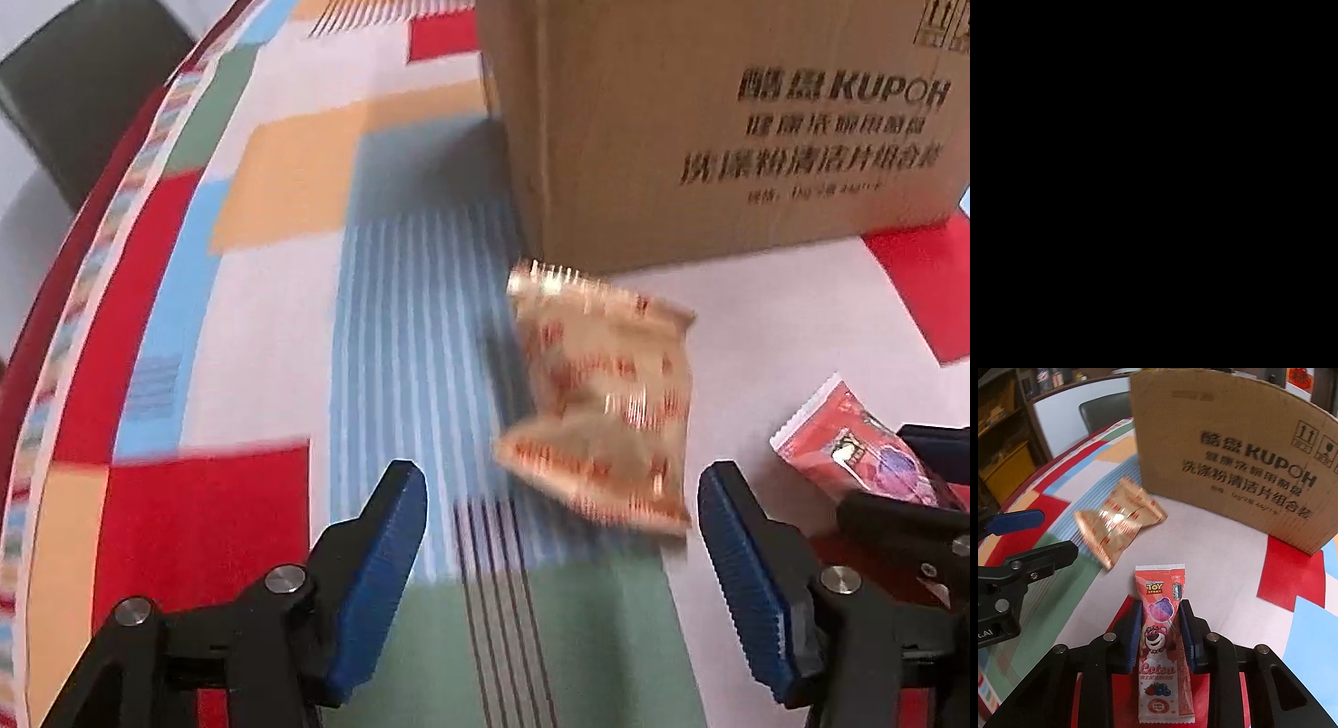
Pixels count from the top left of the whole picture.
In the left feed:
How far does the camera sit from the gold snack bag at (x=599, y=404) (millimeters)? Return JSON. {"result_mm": 150}
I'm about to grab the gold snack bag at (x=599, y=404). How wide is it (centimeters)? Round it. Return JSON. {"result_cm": 5}
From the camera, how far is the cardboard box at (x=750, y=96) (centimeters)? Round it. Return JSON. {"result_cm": 16}
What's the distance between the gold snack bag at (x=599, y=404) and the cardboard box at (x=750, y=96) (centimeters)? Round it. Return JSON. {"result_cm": 11}
